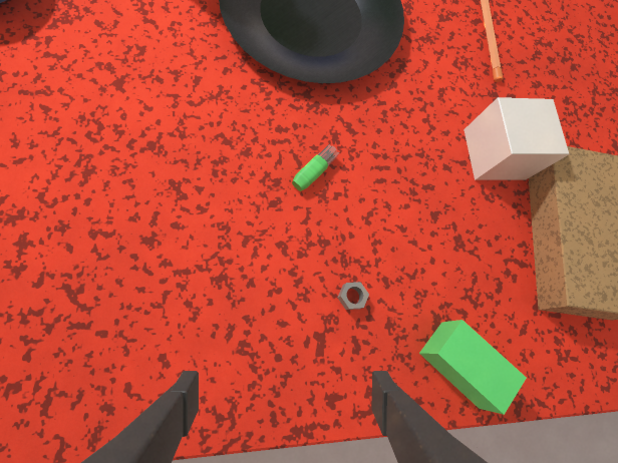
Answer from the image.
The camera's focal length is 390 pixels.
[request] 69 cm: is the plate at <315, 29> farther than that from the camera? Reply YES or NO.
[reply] NO
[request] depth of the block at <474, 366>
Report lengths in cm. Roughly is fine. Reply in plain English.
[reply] Looking through the camera, the block at <474, 366> is about 28 cm away.
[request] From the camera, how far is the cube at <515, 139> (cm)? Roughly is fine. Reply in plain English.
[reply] The cube at <515, 139> is at a depth of 31 cm.
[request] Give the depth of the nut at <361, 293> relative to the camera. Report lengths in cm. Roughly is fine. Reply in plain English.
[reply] The nut at <361, 293> lies at roughly 30 cm from the camera.
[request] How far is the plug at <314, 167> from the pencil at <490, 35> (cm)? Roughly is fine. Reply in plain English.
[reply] The distance from the plug at <314, 167> to the pencil at <490, 35> is 24 cm.
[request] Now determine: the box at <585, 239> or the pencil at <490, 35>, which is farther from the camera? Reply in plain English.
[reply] Looking at the box at <585, 239> and the pencil at <490, 35>, the one further back is the pencil.
